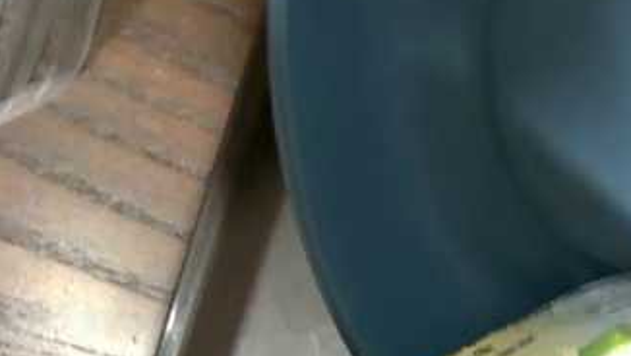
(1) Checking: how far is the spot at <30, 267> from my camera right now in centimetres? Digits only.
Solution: 13.6
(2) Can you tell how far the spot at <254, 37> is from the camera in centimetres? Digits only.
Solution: 12.8
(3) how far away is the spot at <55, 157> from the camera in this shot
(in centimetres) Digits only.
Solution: 13.1
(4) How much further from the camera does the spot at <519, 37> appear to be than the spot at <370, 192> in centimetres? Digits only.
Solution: 2.2
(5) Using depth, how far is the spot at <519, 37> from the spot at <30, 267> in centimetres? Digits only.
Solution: 11.0
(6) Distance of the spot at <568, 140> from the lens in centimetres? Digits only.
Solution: 13.1
